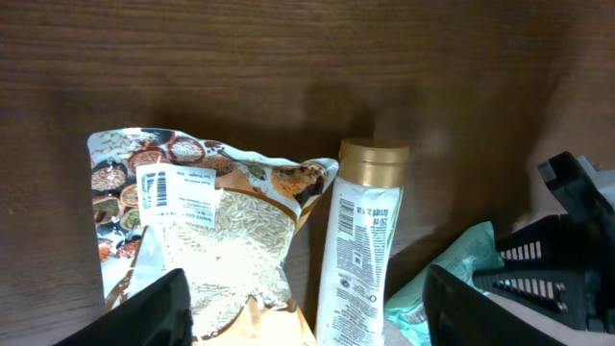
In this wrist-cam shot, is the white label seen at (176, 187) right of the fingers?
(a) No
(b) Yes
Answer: a
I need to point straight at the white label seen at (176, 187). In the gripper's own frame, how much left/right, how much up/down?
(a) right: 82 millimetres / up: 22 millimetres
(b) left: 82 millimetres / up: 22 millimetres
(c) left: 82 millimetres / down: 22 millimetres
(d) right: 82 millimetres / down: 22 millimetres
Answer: c
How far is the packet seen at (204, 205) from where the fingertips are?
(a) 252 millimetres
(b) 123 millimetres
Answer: b
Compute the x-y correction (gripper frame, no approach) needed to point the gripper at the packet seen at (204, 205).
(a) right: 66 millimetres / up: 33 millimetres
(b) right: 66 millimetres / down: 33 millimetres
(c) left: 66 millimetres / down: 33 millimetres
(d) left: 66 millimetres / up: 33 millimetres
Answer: c
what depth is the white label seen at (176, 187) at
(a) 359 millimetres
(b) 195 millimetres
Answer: b
